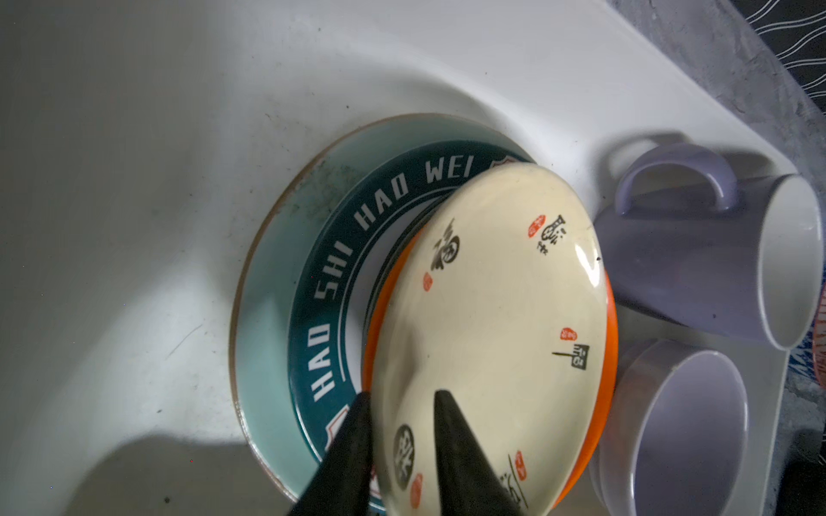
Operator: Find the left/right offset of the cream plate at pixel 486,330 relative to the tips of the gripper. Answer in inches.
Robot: 1.4 inches right
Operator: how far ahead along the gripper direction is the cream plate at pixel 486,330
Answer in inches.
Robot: 1.4 inches
